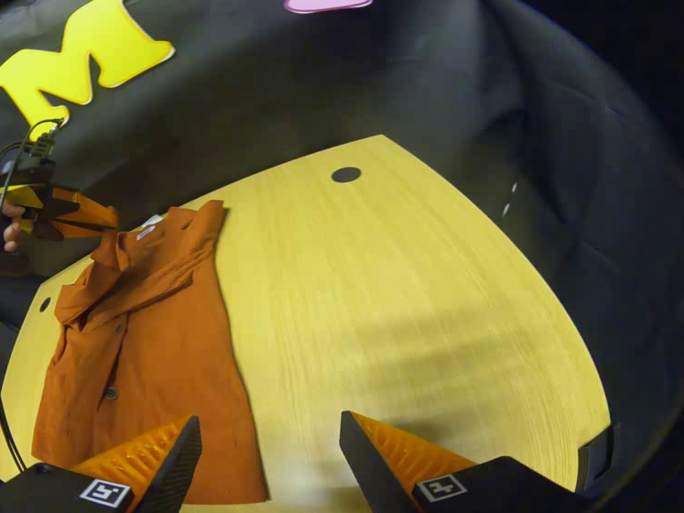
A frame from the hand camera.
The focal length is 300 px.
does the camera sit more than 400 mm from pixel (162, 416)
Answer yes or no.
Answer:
No.
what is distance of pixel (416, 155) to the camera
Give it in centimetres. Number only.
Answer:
67.8
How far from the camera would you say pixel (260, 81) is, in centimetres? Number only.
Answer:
43.5
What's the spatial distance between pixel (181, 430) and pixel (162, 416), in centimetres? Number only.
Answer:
21.0
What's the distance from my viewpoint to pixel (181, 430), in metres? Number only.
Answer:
0.097
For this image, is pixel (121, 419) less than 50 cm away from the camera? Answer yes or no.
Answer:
Yes.
